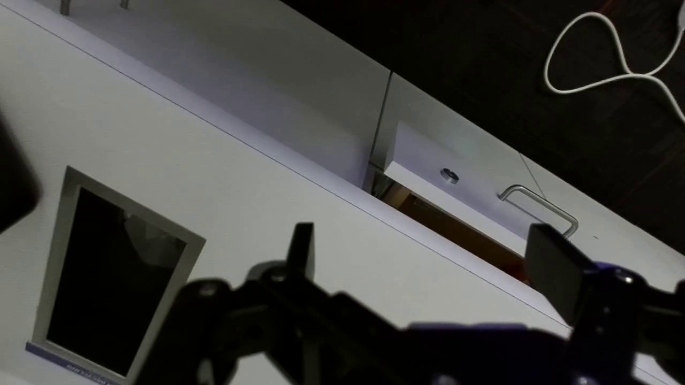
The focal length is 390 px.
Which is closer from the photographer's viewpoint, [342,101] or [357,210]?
[357,210]

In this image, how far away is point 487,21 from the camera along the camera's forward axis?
3.465ft

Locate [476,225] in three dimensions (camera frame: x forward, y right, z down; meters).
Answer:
(0.443, 0.147, 0.035)

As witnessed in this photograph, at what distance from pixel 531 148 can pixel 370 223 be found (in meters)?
0.98

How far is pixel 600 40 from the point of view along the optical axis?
104.3 cm

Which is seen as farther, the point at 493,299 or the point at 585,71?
the point at 585,71

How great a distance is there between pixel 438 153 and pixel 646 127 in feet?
3.18

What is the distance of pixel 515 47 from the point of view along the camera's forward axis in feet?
3.53

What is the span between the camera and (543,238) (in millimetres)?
147

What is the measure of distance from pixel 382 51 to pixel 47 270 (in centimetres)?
94.3

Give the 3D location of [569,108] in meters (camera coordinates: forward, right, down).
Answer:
(1.134, 0.647, -0.247)

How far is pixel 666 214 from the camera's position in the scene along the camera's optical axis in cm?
124.9

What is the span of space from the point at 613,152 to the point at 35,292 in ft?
4.63

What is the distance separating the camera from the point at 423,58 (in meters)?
1.12

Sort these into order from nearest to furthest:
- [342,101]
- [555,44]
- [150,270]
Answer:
[150,270], [342,101], [555,44]

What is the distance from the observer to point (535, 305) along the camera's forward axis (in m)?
0.45

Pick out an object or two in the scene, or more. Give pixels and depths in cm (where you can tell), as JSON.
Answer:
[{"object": "partly pulled-out drawer", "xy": [455, 187], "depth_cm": 46.1}, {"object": "metal handle", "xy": [545, 202]}]

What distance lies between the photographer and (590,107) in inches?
44.32
